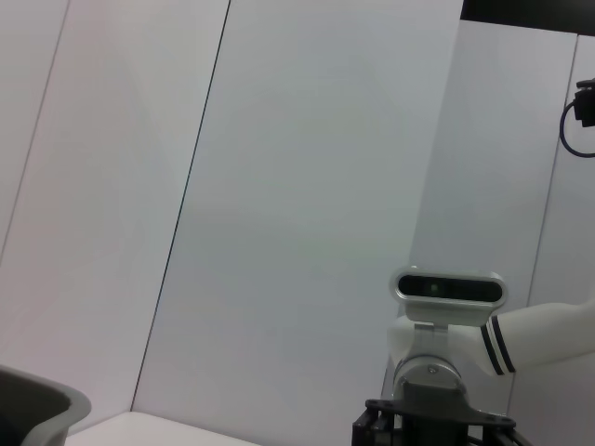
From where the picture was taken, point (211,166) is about 94.3 cm away.
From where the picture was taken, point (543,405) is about 136.8 cm away.
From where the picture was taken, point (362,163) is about 91.8 cm away.
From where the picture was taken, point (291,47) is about 94.4 cm away.
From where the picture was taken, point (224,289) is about 93.4 cm away.
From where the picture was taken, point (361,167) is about 91.8 cm away.
